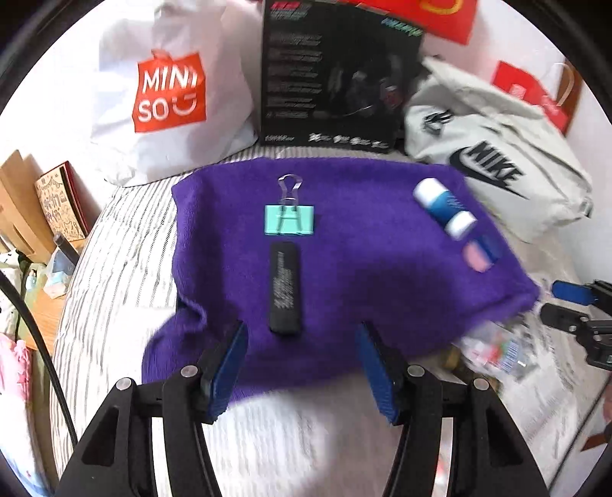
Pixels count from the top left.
distance from the white Miniso bag at x=168, y=96 to the teal binder clip at x=290, y=219:
18.2 cm
sensor-to-striped bedding at x=115, y=268 distance:
18.5 cm
line length the striped bedding at x=115, y=268 to the blue-and-white bottle at x=444, y=208:
35.9 cm
real distance the black headset box at x=333, y=77 to the purple towel at x=383, y=268:
25.0 cm
the black headset box at x=333, y=77 distance from viewpoint:
22.9 cm
closest to lens, the blue-and-white bottle at x=444, y=208 or the white Miniso bag at x=168, y=96:
the white Miniso bag
